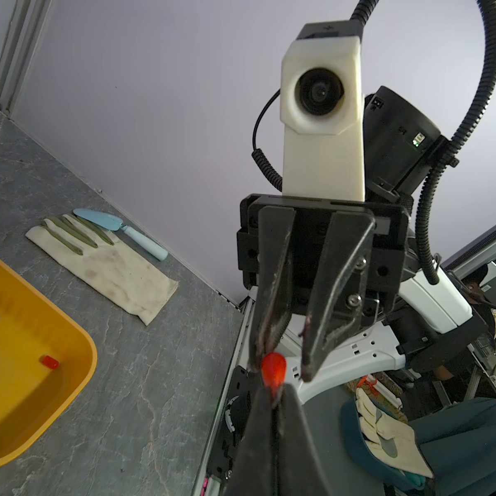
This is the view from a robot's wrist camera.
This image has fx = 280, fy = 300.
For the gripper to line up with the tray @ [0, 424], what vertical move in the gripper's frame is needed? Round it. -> down by 22 centimeters
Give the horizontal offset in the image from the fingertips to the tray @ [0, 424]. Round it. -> left by 30 centimeters
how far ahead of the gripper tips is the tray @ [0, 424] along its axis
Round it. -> approx. 13 centimeters
